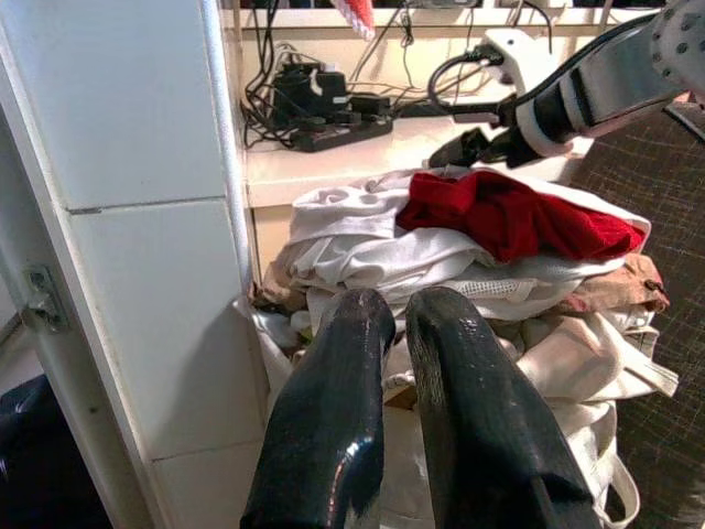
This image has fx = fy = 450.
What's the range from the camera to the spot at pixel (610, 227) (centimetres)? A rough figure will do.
35 cm

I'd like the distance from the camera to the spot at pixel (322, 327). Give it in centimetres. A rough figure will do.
8 cm

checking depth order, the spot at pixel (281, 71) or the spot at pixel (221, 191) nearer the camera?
the spot at pixel (221, 191)

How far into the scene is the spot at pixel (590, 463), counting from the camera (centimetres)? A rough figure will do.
35 cm

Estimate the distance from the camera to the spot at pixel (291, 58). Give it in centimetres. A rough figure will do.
106 cm

